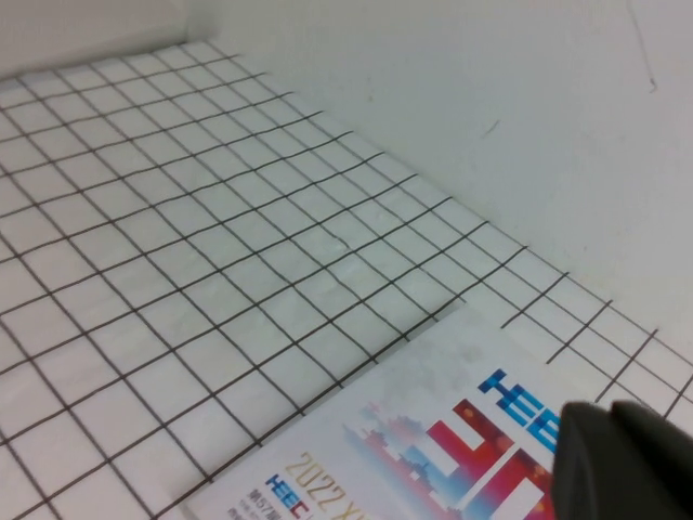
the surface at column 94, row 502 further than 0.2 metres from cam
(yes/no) yes
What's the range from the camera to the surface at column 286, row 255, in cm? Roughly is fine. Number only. 56
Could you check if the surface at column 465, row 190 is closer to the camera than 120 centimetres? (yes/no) yes
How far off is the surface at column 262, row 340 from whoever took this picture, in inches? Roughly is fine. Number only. 19
